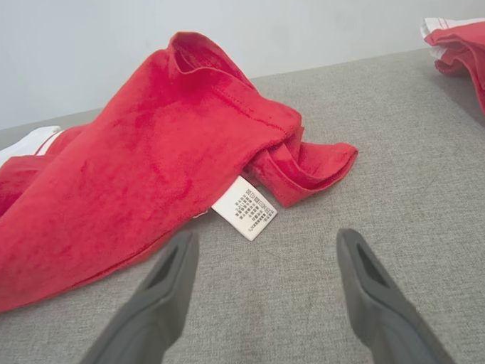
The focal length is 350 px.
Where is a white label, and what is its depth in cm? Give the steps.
Position in the image: (242, 205)
Endpoints: (226, 191), (265, 226)
Size in pixels = sqrt((265 - 226)**2 + (226 - 191)**2) = 52 px
True size ~ 3.2 cm
Distance = focal length * true size / size in pixels = 350 * 3.2 / 52 = 21.5 cm
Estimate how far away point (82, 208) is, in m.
0.188
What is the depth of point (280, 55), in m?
0.554
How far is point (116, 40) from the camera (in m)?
0.535
